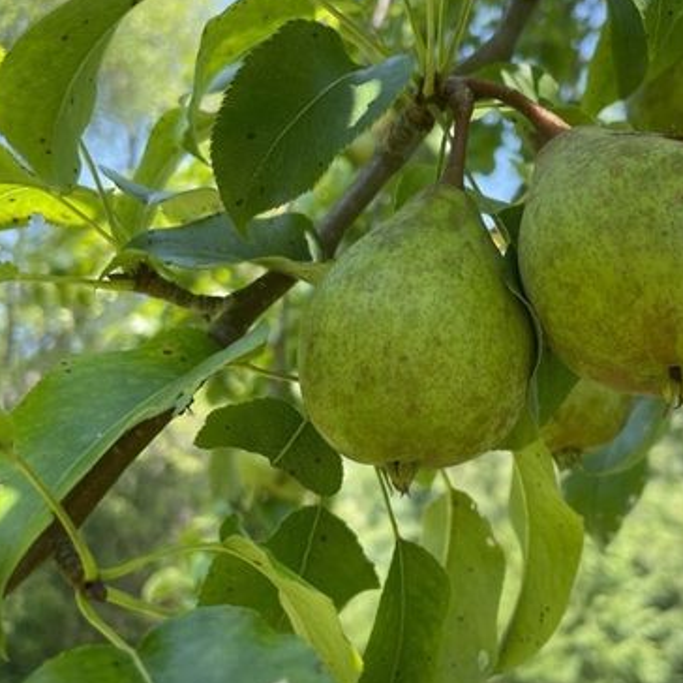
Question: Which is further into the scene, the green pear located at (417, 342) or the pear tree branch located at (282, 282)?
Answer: The pear tree branch is more distant.

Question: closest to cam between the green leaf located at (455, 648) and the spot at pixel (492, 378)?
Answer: The spot at pixel (492, 378), I think.

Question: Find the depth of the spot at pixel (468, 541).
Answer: It's roughly 62.2 cm from the lens.

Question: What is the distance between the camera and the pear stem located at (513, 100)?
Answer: Roughly 54.5 cm.

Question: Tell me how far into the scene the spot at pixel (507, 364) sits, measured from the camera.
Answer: Around 49.3 cm.

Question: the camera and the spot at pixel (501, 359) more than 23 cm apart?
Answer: Yes.

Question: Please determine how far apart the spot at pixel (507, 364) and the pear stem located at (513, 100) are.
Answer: Close to 8.8 cm.

